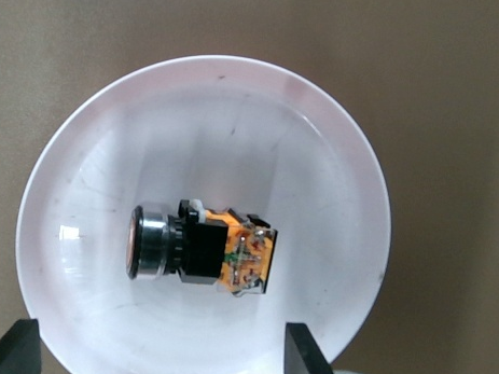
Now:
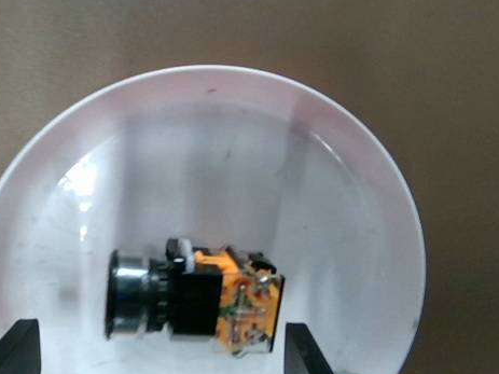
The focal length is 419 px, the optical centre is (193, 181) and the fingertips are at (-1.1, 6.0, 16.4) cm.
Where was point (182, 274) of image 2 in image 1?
[195, 224]
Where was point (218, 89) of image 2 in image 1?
[227, 76]
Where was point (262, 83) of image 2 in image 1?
[264, 72]
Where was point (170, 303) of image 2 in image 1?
[184, 249]
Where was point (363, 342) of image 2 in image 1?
[339, 293]
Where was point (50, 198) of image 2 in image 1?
[82, 164]
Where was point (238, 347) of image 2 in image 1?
[238, 288]
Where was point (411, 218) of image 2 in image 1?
[380, 190]
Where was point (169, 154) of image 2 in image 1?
[184, 129]
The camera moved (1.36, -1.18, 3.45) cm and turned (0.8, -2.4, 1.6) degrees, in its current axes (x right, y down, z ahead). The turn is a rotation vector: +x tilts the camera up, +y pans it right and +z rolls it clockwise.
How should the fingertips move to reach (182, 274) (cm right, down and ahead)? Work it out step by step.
Match in image 1: (195, 224)
Lens distortion: small
Corrected for the turn = (195, 224) rotated by (-0.8, 2.4, -1.6) degrees = (214, 230)
Shift in y = 230 − 274 = -44 px
Pixels from centre = 230 − 181 = 49 px
Depth = (focal length × move down − pixels from centre × move ahead) ÷ shift = (419 × (-1.18) − 49 × 3.45) ÷ (-44) = (-494.42 − 169.05) ÷ (-44) = -663.47 ÷ (-44) = 15.1 cm
Right of the camera = (x − centre x) × depth ÷ focal length = (182 − 193) × 15.1 ÷ 419 = -0.4 cm
Down from the camera = (y − centre y) × depth ÷ focal length = (274 − 181) × 15.1 ÷ 419 = 3.4 cm
Offset = (right, down, depth) − fingertips = (-0.4, 3.4, 15.1) − (-1.1, 6.0, 16.4) = (0.7, -2.6, -1.3) cm
Would the fingertips close on that exact spot? no
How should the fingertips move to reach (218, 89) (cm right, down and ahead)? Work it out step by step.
Match in image 1: (227, 76)
Lens distortion: small
Corrected for the turn = (227, 76) rotated by (-0.8, 2.4, -1.6) degrees = (242, 81)
Shift in x = 242 − 218 = 24 px
Pixels from centre = 242 − 193 = 49 px
Depth = (focal length × move right − pixels from centre × move ahead) ÷ shift = (419 × 1.36 − 49 × 3.45) ÷ 24 = (569.84 − 169.05) ÷ 24 = 400.79 ÷ 24 = 16.7 cm
Right of the camera = (x − centre x) × depth ÷ focal length = (218 − 193) × 16.7 ÷ 419 = 1.0 cm
Down from the camera = (y − centre y) × depth ÷ focal length = (89 − 181) × 16.7 ÷ 419 = -3.7 cm
Offset = (right, down, depth) − fingertips = (1.0, -3.7, 16.7) − (-1.1, 6.0, 16.4) = (2.1, -9.7, 0.3) cm
Would the fingertips close on that exact spot? no
